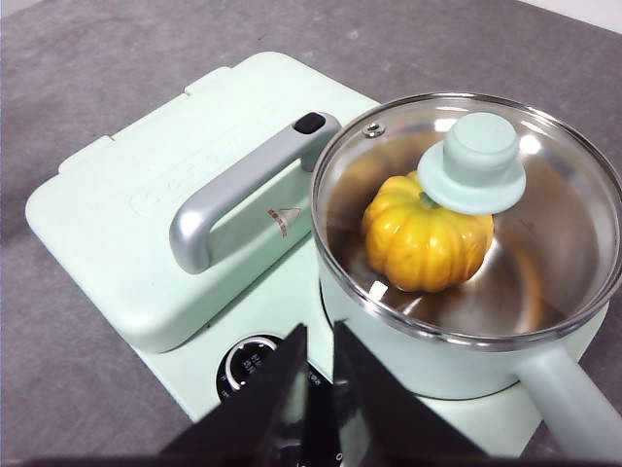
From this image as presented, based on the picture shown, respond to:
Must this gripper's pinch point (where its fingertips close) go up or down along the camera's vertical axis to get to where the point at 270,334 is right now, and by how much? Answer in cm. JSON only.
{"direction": "down", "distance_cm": 3.6}

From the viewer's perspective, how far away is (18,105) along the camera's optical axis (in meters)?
0.531

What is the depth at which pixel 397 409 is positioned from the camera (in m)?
0.078

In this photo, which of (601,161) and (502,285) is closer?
(601,161)

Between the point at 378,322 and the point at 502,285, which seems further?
the point at 502,285

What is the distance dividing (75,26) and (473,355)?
70.3 cm

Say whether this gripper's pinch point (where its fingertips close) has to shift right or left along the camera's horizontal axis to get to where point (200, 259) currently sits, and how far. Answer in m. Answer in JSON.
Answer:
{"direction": "left", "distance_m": 0.072}

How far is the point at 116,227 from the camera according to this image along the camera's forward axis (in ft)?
0.973

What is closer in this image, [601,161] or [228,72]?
[601,161]

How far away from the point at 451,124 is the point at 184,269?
7.46 inches

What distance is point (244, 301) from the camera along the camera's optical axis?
29.6cm

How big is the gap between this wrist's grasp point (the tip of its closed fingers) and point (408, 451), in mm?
58

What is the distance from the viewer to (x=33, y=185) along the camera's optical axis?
0.450m

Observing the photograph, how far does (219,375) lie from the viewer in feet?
0.872

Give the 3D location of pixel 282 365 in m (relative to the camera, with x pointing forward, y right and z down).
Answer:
(0.095, -0.008, 0.029)

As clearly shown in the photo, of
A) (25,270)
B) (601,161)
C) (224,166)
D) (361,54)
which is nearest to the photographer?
(601,161)

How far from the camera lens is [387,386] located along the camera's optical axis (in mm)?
85

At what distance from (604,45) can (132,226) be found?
576mm

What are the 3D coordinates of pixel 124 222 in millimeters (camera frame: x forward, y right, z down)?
(298, -131, -7)

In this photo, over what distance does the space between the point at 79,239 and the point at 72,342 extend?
103 millimetres

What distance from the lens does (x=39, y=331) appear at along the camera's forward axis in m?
0.353

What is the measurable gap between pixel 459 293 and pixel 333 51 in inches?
15.39

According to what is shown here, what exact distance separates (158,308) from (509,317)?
0.211m

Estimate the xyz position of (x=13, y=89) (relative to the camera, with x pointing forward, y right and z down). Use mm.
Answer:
(553, -385, -180)

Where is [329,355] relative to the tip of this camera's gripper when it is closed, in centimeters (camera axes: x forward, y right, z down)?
(14.9, 0.6, 4.7)

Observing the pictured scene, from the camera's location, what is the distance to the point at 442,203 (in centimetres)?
20.4

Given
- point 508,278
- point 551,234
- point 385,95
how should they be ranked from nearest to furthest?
point 551,234 < point 508,278 < point 385,95
